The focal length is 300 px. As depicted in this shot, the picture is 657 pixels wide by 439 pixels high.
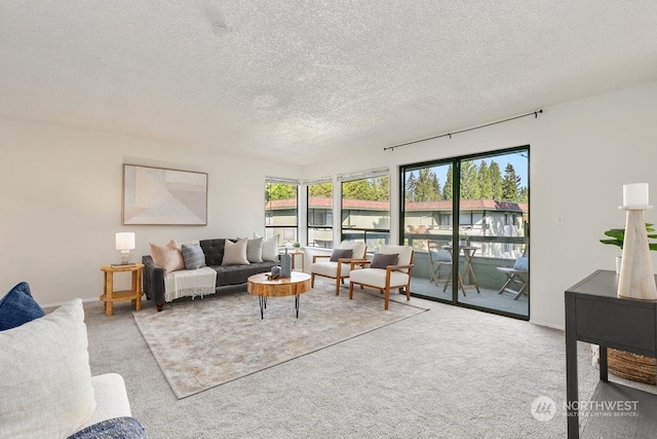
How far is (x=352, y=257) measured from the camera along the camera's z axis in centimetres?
550

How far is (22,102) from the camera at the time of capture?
11.4 ft

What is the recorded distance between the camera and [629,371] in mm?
2375

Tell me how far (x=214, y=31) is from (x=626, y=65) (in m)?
3.42

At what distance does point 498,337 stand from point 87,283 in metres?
5.56

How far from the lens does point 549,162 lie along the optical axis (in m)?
3.59

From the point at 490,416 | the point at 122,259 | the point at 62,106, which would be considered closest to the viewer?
the point at 490,416

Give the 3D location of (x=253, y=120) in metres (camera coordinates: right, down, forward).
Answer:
(-1.01, -1.32, 4.09)

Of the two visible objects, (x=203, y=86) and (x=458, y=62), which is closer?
(x=458, y=62)

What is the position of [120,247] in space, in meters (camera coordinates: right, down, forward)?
(-2.77, 0.37, 4.06)

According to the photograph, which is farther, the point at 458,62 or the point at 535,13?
the point at 458,62

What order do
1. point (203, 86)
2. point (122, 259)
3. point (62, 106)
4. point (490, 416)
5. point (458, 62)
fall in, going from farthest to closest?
point (122, 259) > point (62, 106) > point (203, 86) > point (458, 62) > point (490, 416)

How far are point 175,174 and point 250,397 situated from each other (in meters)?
4.31

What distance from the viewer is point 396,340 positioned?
122 inches

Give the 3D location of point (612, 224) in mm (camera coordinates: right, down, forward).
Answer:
(2938, 53, 3152)

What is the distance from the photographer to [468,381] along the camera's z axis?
2.31m

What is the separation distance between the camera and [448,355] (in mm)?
2775

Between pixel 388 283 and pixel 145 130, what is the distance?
420cm

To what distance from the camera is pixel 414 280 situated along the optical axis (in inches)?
204

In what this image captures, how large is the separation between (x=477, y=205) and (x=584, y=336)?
3116 millimetres

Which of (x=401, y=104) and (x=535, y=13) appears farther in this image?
(x=401, y=104)

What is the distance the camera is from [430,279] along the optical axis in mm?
4941

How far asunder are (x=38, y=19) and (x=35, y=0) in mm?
219
